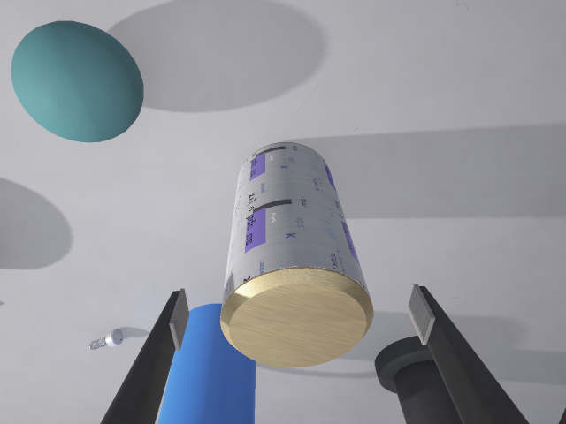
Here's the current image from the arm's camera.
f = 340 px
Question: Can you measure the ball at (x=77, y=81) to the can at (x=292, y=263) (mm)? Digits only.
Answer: 121

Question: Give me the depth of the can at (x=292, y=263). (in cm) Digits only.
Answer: 12.9

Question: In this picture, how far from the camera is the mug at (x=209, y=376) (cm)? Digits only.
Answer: 25.9

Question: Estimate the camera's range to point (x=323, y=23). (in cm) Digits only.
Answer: 18.5

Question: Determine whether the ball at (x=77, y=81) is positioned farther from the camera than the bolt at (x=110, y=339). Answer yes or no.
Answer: No

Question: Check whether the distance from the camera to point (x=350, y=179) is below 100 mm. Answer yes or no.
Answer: No

